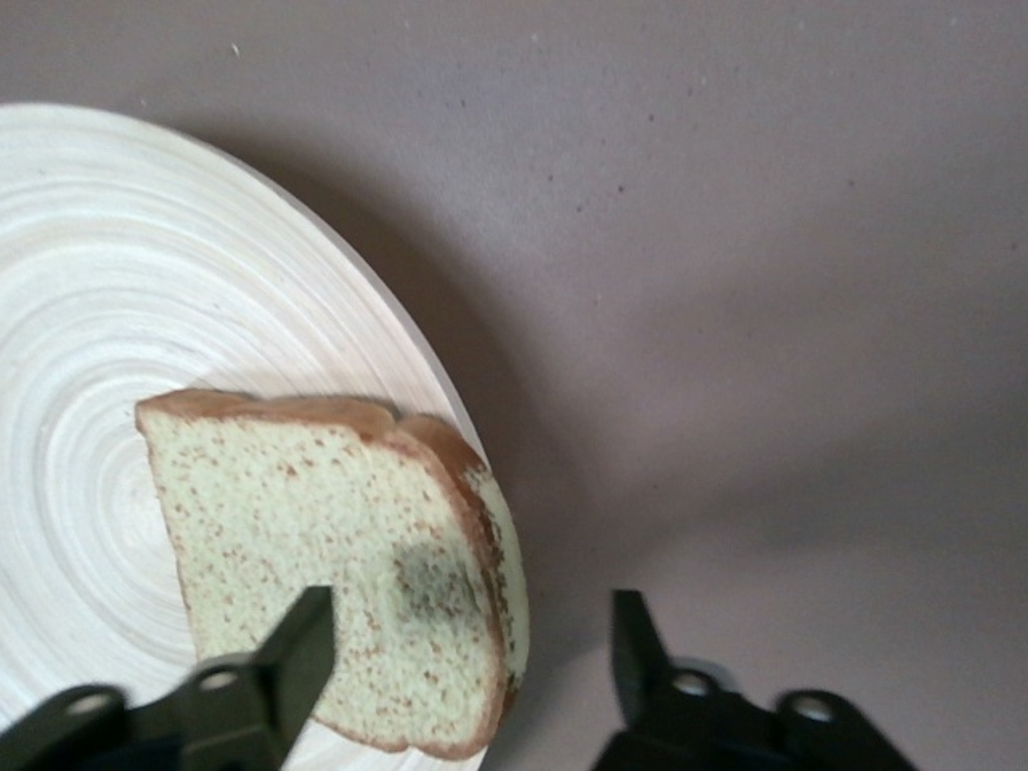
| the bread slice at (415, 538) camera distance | 7 inches |
